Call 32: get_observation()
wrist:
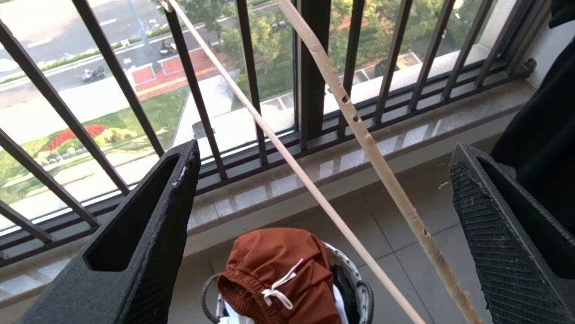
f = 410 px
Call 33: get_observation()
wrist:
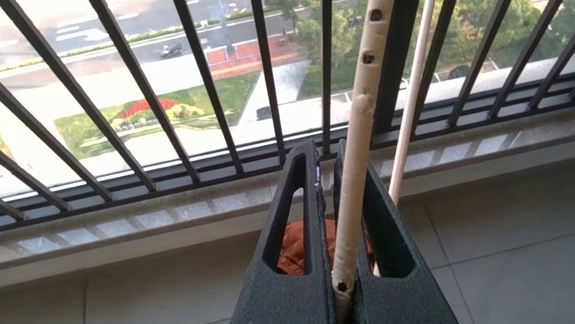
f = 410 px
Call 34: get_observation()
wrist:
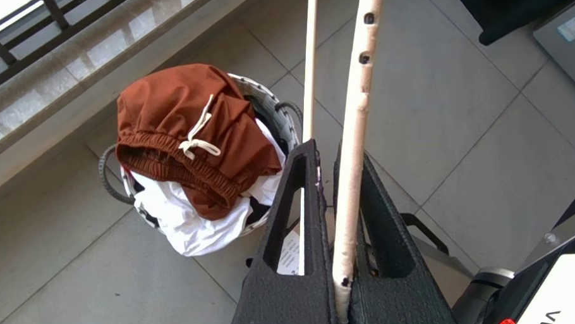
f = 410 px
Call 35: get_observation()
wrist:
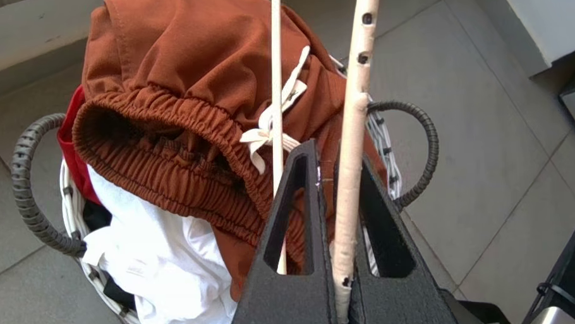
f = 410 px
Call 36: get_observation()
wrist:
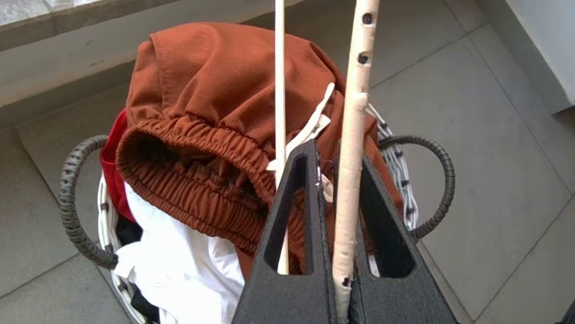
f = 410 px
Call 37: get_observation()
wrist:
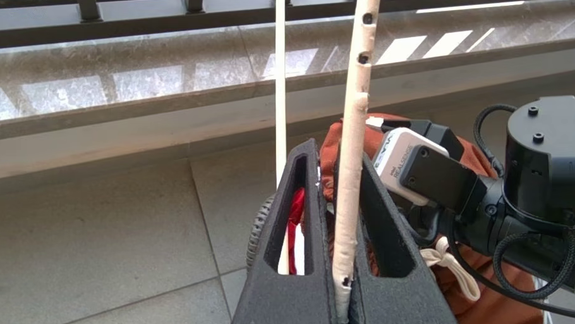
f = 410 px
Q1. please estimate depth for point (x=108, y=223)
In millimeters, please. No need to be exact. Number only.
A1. 745

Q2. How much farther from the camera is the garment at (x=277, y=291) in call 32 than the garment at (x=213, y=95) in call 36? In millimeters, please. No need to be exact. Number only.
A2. 575

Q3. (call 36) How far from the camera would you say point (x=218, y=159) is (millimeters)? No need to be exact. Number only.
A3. 342

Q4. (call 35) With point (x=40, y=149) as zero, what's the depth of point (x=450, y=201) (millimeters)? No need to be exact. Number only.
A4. 378

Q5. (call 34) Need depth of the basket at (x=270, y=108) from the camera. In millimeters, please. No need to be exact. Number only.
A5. 946

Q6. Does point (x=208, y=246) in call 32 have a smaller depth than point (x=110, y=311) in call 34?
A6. No.

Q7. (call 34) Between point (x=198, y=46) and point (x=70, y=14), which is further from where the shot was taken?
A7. point (x=198, y=46)

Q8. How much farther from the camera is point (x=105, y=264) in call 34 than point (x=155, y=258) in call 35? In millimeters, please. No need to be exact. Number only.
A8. 759

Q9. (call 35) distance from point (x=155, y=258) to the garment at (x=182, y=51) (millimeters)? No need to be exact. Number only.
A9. 169

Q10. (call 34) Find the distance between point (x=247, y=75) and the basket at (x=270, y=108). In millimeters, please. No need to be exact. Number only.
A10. 389

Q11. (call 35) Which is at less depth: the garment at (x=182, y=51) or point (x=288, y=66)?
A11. garment at (x=182, y=51)

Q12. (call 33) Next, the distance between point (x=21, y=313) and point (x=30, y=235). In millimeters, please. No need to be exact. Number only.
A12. 352

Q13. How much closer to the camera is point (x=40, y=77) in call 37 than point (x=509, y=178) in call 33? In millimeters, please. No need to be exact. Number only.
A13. 938

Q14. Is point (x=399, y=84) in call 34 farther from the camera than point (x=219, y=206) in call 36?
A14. Yes.

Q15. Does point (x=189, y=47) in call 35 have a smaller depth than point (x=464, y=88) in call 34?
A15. Yes.

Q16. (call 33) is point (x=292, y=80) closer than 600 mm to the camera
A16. No.

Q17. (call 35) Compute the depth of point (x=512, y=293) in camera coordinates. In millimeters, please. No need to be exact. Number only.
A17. 1066

